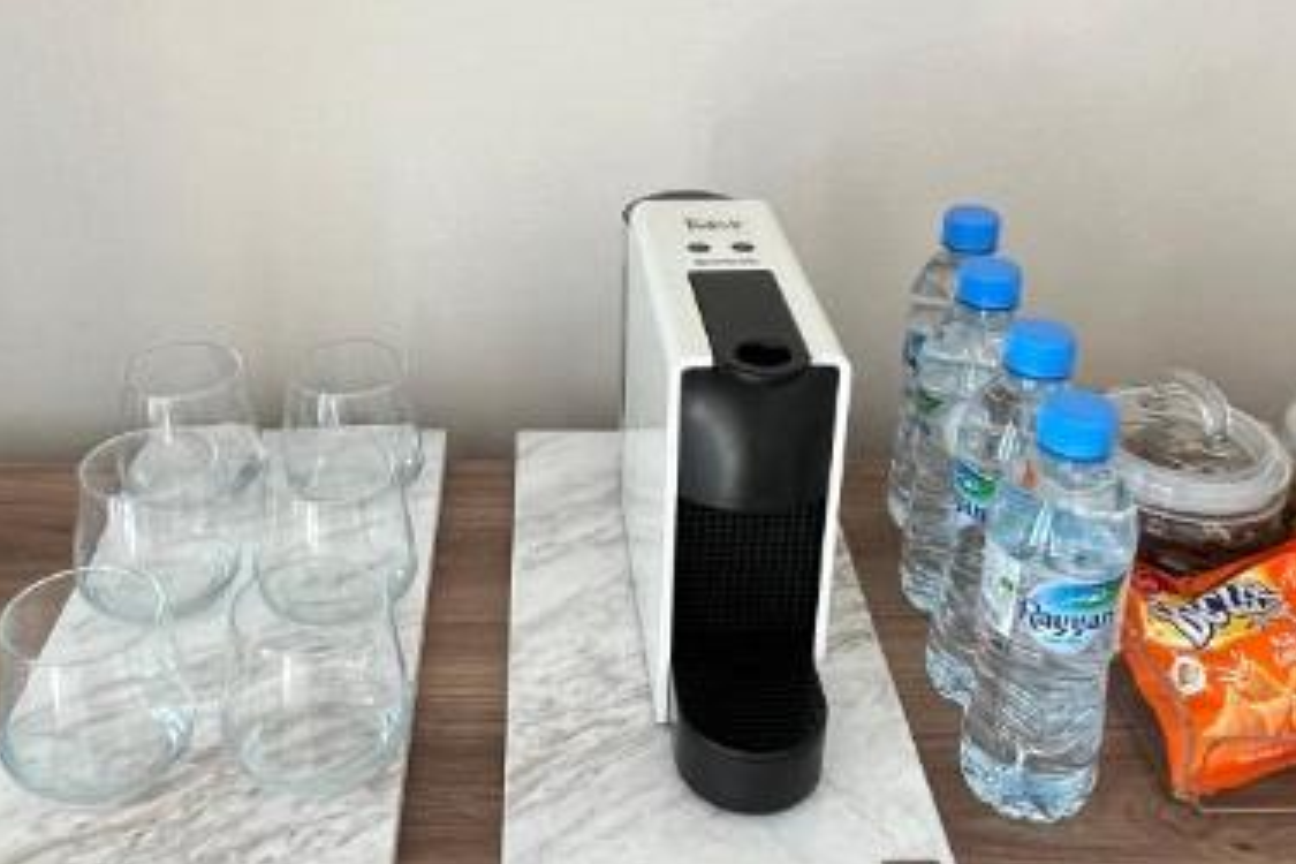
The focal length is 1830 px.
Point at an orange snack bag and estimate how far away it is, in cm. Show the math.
Location: (1235, 668)
Endpoints: (1204, 571), (1273, 772)
Span in pixels = sqrt((1273 - 1204)^2 + (772 - 571)^2) = 213 px
Physical span ≈ 8.4 cm
Depth = focal length * physical span / span in pixels = 1830 * 8.4 / 213 = 72.2 cm
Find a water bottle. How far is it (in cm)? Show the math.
Location: (1048, 616)
Endpoints: (1021, 817), (1080, 388)
Span in pixels = sqrt((1080 - 1021)^2 + (817 - 388)^2) = 433 px
Physical span ≈ 16.1 cm
Depth = focal length * physical span / span in pixels = 1830 * 16.1 / 433 = 68.0 cm
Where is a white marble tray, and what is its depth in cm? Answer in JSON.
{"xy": [177, 844], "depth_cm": 67.1}
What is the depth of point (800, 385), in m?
0.662
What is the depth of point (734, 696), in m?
0.703
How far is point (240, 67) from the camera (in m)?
0.935
